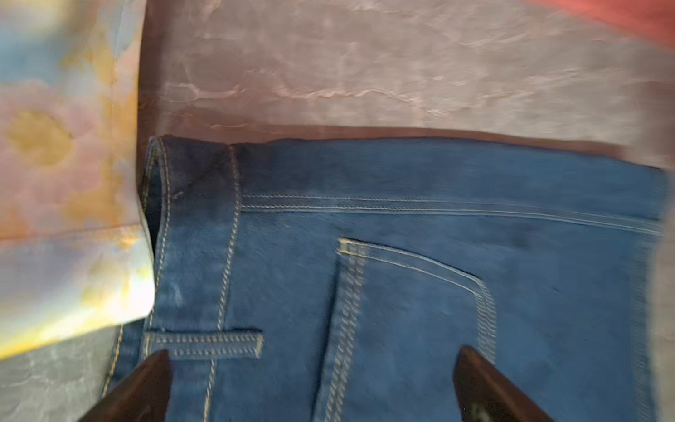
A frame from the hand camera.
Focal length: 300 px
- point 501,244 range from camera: 10.1 inches
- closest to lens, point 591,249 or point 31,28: point 31,28
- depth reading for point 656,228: 12.4 inches
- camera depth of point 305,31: 8.7 inches
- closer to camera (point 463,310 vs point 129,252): point 129,252
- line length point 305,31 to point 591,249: 12.0 inches
